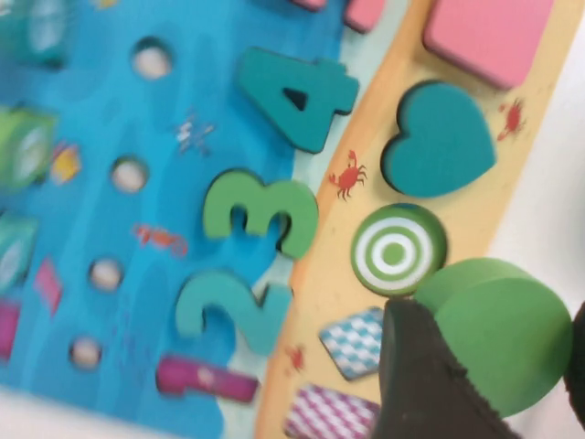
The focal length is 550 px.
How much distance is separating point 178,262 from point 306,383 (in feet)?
0.22

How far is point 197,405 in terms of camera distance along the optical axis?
8.29 inches

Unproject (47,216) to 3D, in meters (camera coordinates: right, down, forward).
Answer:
(-0.082, -0.003, 0.185)

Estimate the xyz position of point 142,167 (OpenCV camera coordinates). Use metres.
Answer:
(-0.049, -0.019, 0.181)

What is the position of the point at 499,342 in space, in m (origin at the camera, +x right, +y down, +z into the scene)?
(0.042, 0.024, 0.114)

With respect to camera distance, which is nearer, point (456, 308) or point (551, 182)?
point (456, 308)

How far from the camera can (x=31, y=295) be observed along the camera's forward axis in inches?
7.61

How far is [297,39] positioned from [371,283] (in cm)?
8.5

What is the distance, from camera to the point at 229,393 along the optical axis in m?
0.21

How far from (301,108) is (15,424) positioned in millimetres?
166

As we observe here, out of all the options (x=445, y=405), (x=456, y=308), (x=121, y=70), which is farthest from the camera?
(x=121, y=70)

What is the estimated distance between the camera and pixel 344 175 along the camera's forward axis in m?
0.18

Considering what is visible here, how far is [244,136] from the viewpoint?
178 millimetres

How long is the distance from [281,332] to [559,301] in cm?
10.7

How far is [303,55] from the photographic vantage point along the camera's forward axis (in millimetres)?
172

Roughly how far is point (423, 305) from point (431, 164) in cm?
7.1

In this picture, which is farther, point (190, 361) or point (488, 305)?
point (190, 361)

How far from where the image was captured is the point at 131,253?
7.46 inches

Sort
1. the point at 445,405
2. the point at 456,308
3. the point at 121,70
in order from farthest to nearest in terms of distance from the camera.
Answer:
the point at 121,70
the point at 456,308
the point at 445,405

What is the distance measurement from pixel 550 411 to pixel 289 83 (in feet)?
0.52

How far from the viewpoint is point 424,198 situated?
0.19 meters

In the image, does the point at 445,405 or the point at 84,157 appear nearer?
the point at 445,405

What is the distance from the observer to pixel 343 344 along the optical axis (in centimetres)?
20.3
